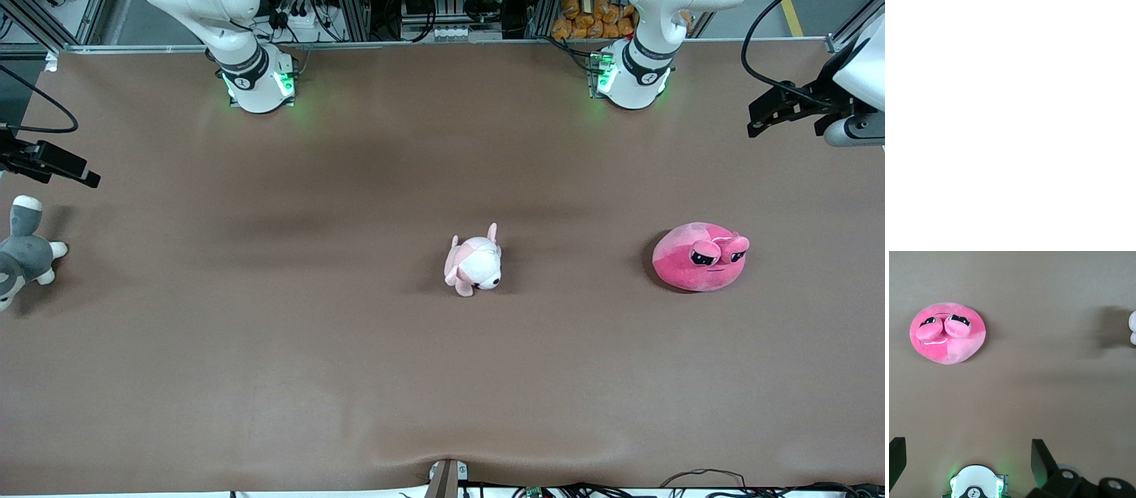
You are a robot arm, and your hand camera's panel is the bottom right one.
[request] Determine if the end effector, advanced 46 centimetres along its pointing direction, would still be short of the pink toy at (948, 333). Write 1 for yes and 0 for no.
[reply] 0
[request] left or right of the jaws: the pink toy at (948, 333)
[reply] left
